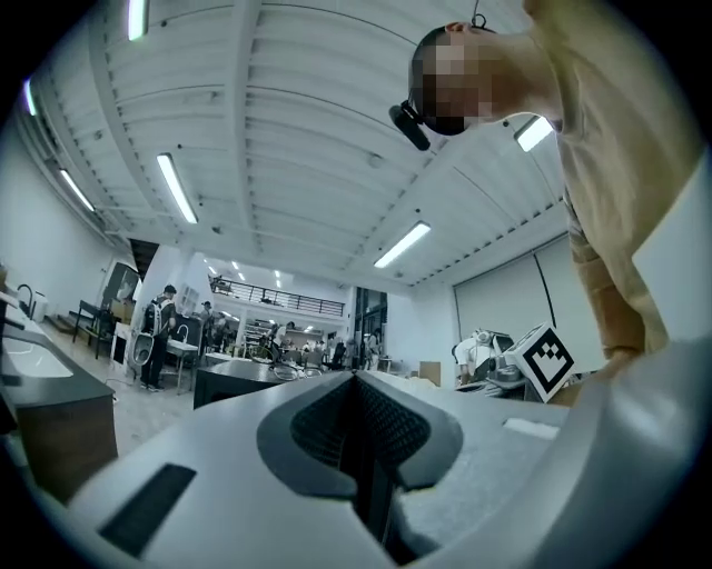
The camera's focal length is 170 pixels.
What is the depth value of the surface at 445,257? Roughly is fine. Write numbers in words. three hundred twelve centimetres
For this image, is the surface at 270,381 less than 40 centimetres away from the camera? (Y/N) Y
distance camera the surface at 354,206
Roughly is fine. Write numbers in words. two hundred seventeen centimetres
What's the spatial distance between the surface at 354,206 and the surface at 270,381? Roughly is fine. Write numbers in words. two hundred twenty-nine centimetres
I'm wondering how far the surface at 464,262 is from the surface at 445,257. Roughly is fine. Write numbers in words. forty-three centimetres
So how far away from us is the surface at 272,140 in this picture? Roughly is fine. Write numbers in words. one hundred thirty-one centimetres
